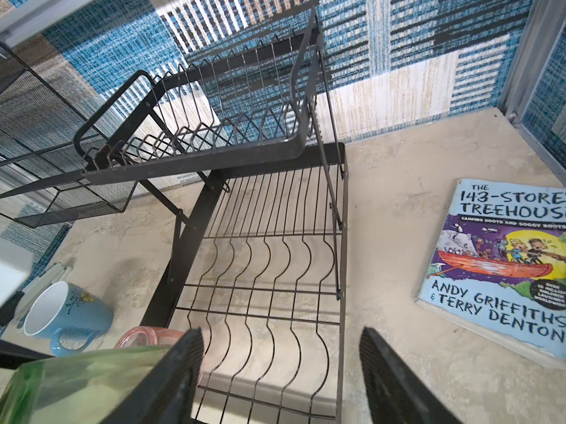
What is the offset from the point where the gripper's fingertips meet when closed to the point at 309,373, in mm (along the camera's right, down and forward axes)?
(34, 142, 209)

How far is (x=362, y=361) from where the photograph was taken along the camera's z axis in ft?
0.311

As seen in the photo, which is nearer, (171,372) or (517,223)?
(171,372)

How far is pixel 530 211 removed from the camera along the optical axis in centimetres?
30.4

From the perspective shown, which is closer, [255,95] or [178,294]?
[178,294]

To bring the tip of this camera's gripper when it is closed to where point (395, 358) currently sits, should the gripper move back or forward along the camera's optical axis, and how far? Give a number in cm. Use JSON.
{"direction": "back", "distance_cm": 1.8}

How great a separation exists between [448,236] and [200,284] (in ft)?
1.329

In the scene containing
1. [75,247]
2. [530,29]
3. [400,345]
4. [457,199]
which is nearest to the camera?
[400,345]

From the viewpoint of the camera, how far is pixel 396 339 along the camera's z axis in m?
0.300

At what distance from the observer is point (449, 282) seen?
295 millimetres

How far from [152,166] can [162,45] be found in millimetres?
313

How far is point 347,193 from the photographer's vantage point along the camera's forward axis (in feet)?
1.452

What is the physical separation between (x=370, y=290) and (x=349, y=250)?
65mm

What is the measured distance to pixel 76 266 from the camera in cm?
61.0

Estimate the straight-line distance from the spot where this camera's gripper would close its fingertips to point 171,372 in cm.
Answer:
4.1

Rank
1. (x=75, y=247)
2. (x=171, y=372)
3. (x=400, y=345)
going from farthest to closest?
(x=75, y=247) → (x=400, y=345) → (x=171, y=372)

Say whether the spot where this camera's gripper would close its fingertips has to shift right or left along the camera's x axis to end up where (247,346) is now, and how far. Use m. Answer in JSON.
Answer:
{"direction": "left", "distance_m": 0.052}

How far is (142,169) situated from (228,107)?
1.031ft

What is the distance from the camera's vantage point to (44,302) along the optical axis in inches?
16.52

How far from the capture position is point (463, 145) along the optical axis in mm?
423

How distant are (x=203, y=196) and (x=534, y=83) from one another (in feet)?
2.055

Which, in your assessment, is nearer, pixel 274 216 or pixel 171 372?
pixel 171 372

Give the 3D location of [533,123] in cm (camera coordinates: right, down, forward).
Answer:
(45.1, -14.9, 43.4)

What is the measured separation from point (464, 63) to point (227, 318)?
0.580m

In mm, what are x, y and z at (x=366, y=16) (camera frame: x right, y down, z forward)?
(134, -295, 385)

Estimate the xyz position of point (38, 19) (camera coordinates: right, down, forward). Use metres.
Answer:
(-0.358, -0.262, 0.341)

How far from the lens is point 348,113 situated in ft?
1.663
